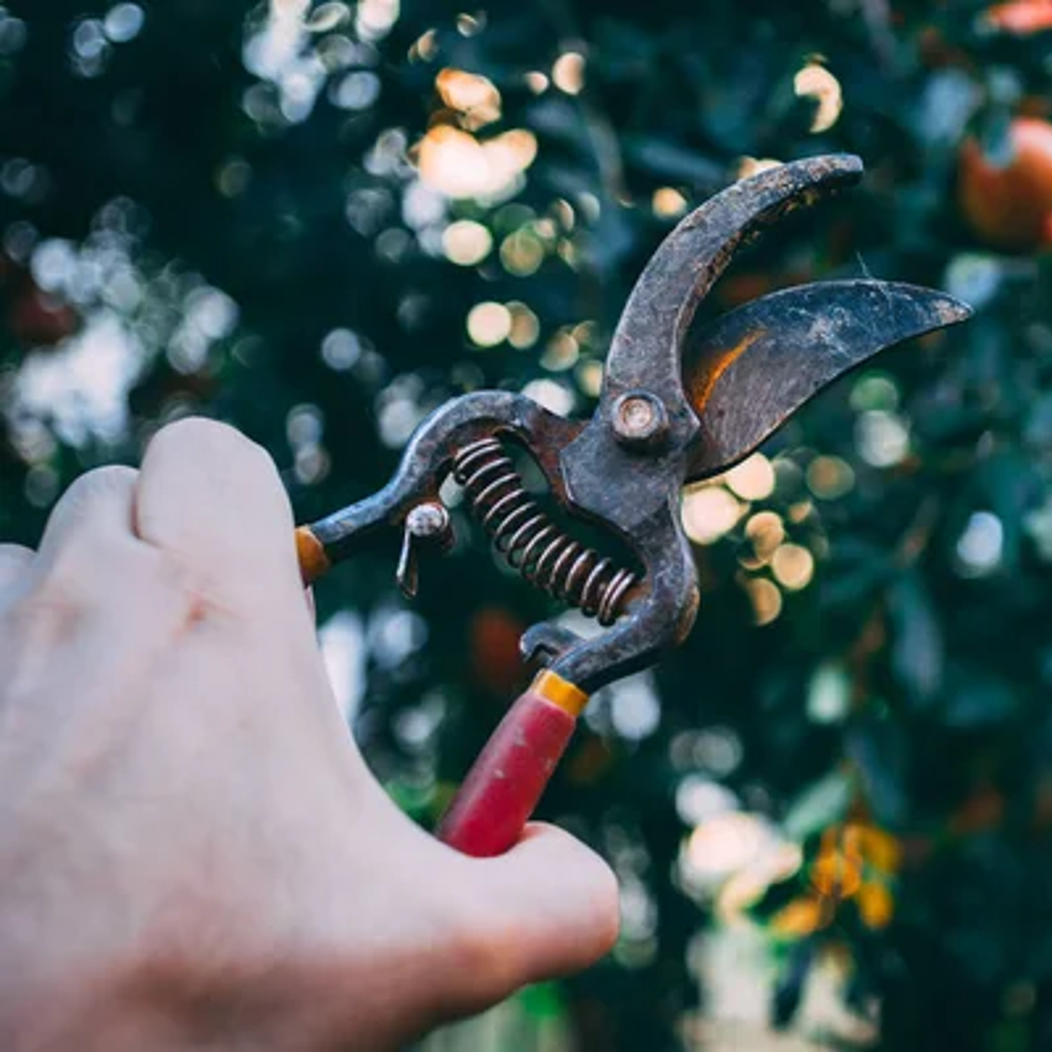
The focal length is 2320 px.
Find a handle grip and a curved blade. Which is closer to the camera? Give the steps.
Handle grip: pixel (514, 769), depth: about 42.2 cm
Curved blade: pixel (792, 356), depth: about 47.0 cm
Depths: 42.2 < 47.0
Closer to the camera: handle grip
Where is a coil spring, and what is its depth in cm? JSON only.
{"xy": [537, 537], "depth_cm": 44.5}
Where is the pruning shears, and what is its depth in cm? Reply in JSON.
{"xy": [624, 472], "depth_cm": 45.5}
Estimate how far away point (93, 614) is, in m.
0.41
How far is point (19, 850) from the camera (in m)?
0.39
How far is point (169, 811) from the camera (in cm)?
39.5
